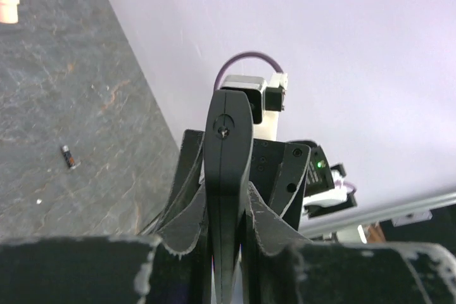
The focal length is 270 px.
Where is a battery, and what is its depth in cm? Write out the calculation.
Location: (66, 151)
Opposite edges: (63, 145), (73, 168)
Size in pixels = sqrt((73 - 63)^2 + (168 - 145)^2) = 25 px
Physical size ≈ 4.4 cm
Depth = focal length * physical size / size in pixels = 270 * 4.4 / 25 = 47.5 cm
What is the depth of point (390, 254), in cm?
3.3
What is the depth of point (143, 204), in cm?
61.7
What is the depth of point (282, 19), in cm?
74.0
